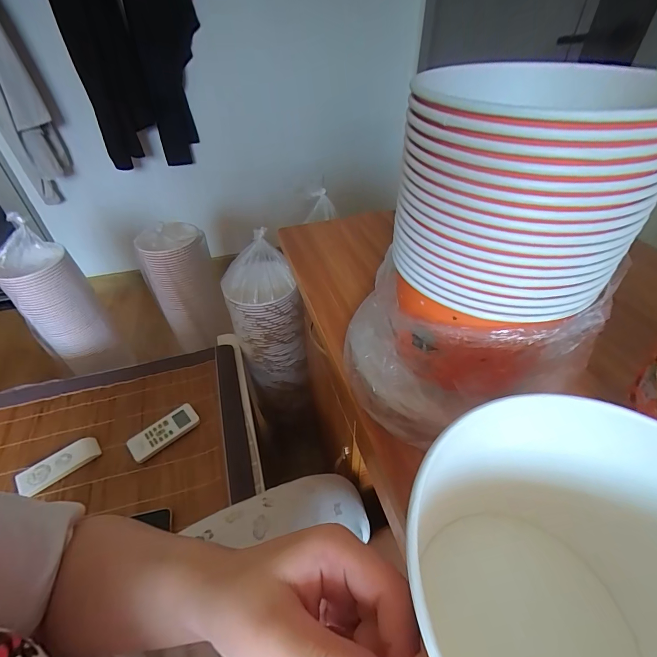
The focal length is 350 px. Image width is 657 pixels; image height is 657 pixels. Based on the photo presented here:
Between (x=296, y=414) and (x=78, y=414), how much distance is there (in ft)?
1.726

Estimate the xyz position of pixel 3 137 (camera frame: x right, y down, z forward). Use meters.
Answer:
(-1.171, -0.689, 1.273)

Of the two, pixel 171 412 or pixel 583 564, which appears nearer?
pixel 583 564

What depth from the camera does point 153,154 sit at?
4.621 ft

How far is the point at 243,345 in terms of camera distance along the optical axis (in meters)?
0.835

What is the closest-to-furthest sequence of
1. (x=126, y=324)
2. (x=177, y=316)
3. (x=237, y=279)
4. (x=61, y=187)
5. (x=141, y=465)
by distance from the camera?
1. (x=141, y=465)
2. (x=237, y=279)
3. (x=177, y=316)
4. (x=61, y=187)
5. (x=126, y=324)

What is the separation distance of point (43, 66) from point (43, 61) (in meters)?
0.015

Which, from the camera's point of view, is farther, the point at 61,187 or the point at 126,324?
the point at 126,324

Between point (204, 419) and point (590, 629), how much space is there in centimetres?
64.3

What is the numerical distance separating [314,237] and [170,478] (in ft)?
1.692

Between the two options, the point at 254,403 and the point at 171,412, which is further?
the point at 254,403

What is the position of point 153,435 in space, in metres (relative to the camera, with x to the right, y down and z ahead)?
(-0.342, 0.209, 0.689)

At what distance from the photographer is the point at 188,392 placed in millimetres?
772

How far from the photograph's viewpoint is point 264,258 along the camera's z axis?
78.2 cm

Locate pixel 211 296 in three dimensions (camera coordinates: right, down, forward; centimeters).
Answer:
(-34.8, -9.5, 105.2)

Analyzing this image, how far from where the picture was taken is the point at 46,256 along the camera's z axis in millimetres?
929

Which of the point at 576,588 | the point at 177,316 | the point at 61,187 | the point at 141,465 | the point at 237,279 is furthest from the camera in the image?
the point at 61,187

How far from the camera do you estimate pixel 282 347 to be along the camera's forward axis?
83.2 cm

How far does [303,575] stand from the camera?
0.173m

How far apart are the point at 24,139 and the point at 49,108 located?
0.180 metres

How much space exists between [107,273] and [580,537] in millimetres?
1925

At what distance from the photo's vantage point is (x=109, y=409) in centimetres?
75.3

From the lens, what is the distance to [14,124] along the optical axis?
1.226m
